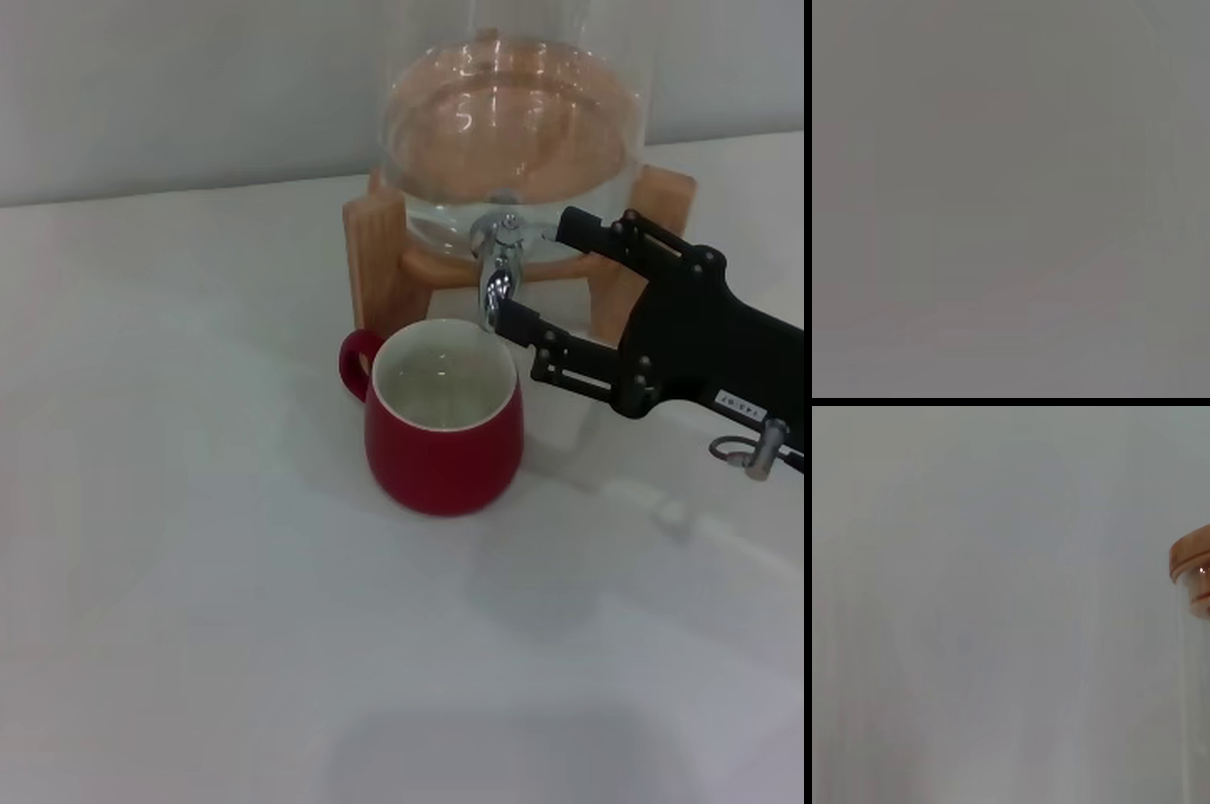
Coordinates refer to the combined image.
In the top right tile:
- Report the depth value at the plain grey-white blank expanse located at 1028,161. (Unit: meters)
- ~0.412 meters.
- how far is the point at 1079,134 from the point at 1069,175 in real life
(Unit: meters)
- ~0.022 meters.
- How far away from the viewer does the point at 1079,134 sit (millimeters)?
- ~408 millimeters.
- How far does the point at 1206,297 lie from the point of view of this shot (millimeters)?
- ~438 millimeters.
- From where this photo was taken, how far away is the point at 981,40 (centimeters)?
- ~38.5 centimeters.
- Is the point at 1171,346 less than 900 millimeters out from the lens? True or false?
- True.
